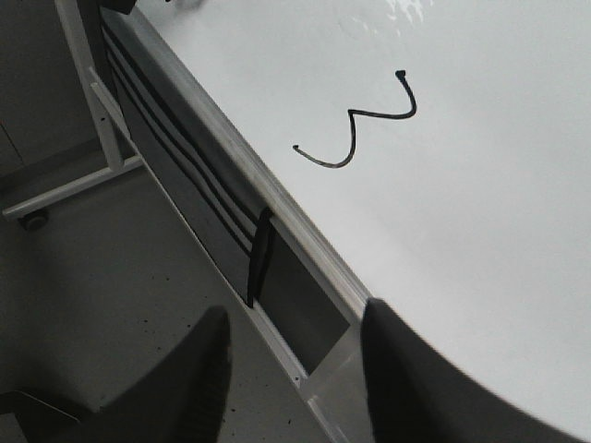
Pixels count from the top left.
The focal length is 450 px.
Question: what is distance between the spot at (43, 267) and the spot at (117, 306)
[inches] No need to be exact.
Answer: about 8 in

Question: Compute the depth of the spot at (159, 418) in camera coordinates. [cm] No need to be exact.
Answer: about 7 cm

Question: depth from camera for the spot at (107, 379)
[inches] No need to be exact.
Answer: about 40 in

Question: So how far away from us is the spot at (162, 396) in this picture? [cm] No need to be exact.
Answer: about 7 cm

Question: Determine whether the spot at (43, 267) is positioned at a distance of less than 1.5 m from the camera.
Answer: yes

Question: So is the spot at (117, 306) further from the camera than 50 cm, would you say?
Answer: yes

